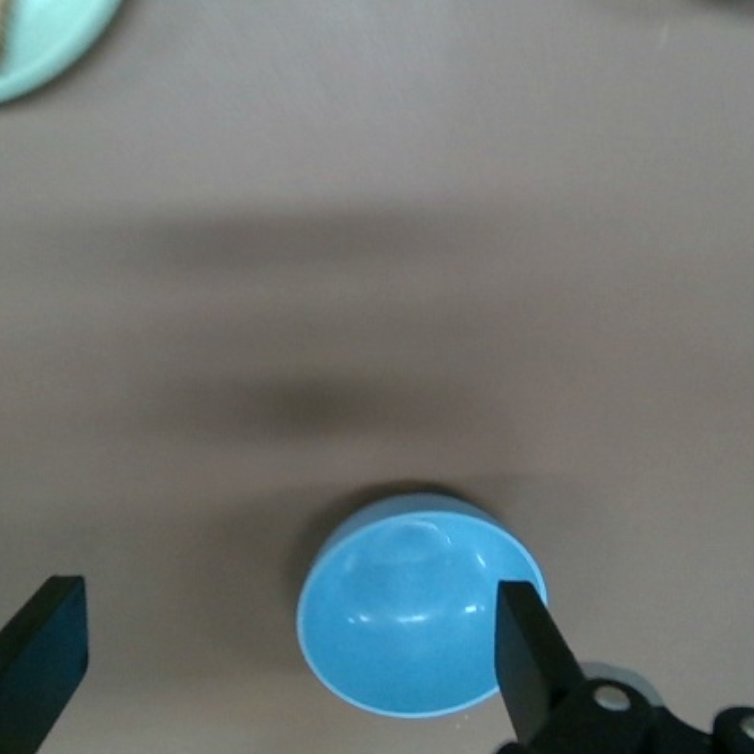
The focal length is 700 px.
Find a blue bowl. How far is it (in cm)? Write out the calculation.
Location: (398, 593)
Endpoints: (361, 709), (469, 506)
Apparent size = √((469 - 361)² + (709 - 506)²) = 230 px
Actual size ≈ 13.1 cm
Distance = focal length × actual size / apparent size = 700 × 13.1 / 230 = 39.9 cm
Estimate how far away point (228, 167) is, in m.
0.34
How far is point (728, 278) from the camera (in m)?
0.38
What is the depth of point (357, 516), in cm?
37.4
